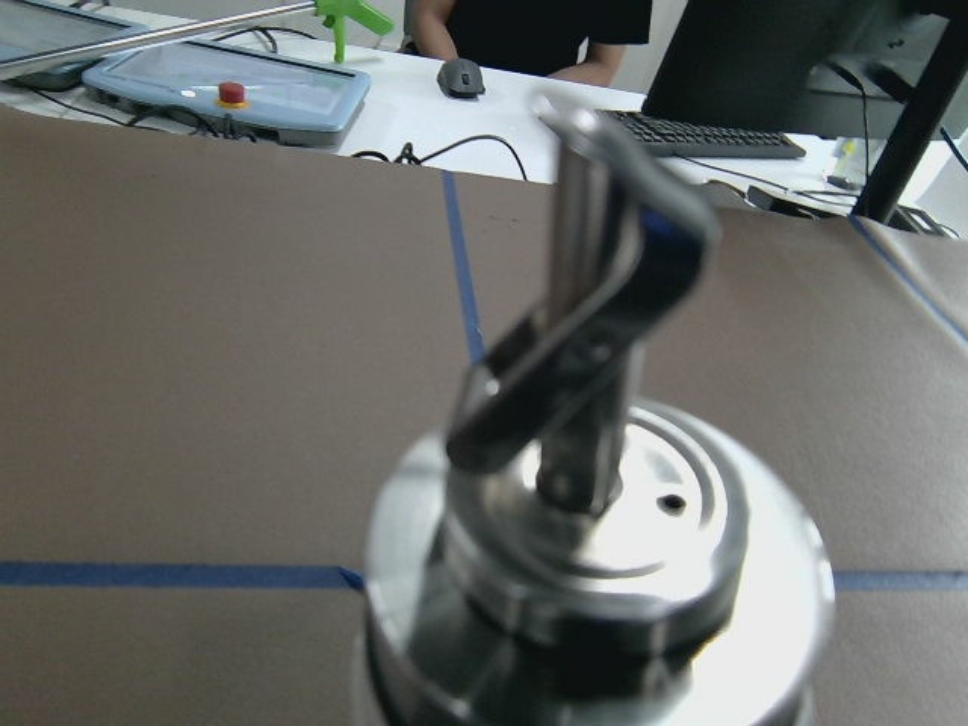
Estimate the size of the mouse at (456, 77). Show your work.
Actual size ≈ 6.8 cm
Edges: (437, 77), (481, 77)
Size in pixels = 481 - 437 = 44 px
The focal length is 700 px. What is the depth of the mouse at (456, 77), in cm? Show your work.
Distance = focal length * actual size / size in pixels = 700 * 6.8 / 44 = 108.2 cm
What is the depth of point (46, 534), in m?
0.264
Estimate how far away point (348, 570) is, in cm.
27.8
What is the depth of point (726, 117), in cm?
73.4
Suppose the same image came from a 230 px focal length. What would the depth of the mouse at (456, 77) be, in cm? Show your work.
Distance = focal length * actual size / size in pixels = 230 * 6.8 / 44 = 35.5 cm
